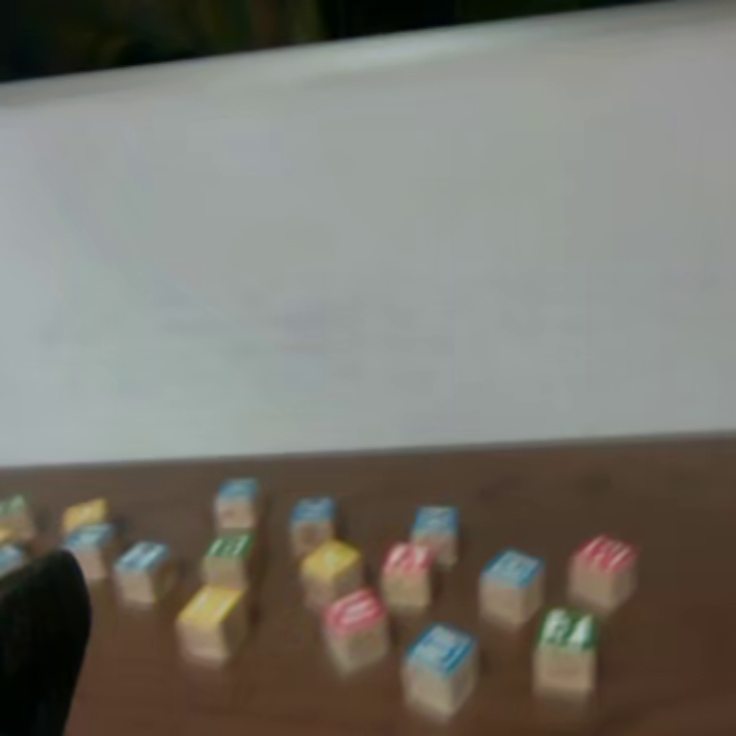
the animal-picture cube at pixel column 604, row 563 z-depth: 42.3 cm
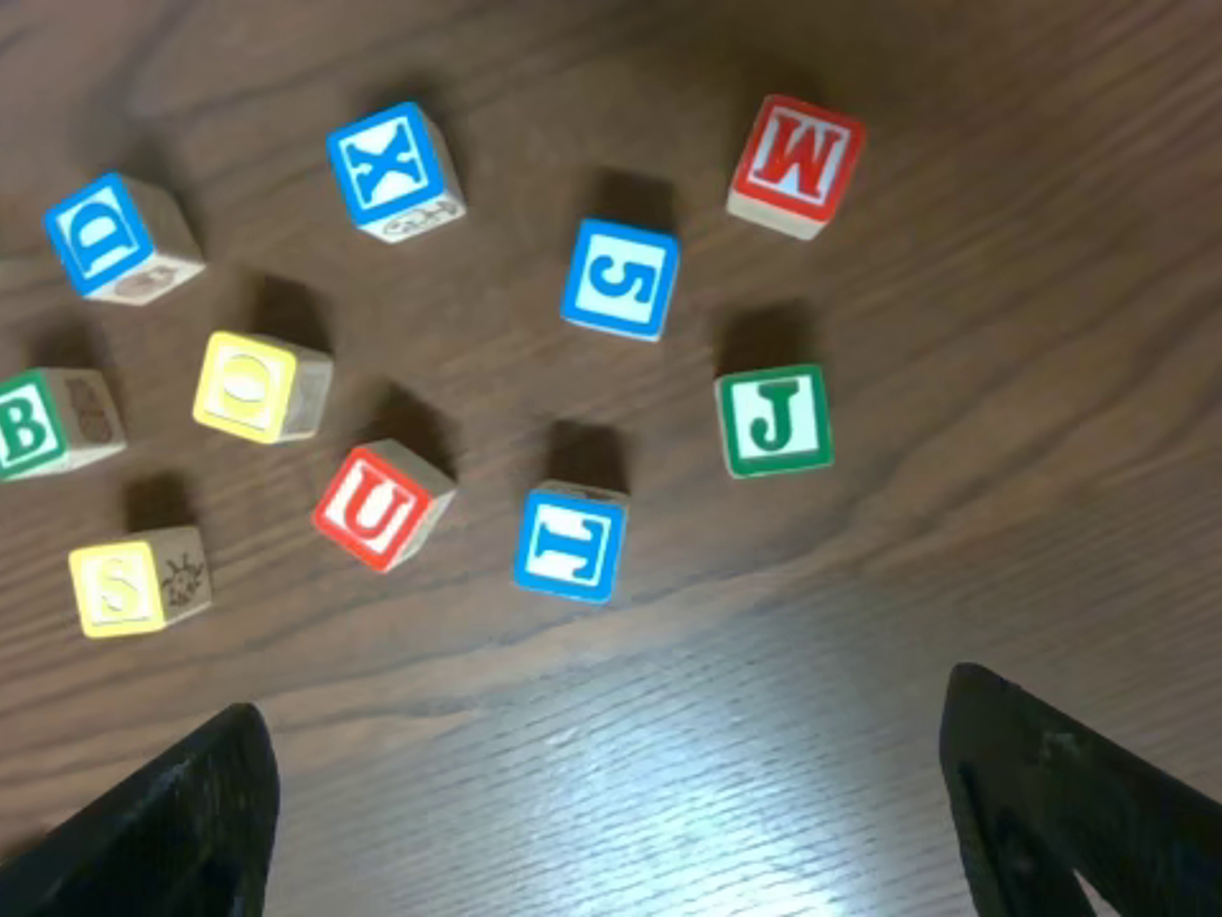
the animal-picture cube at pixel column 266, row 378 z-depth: 25.9 cm
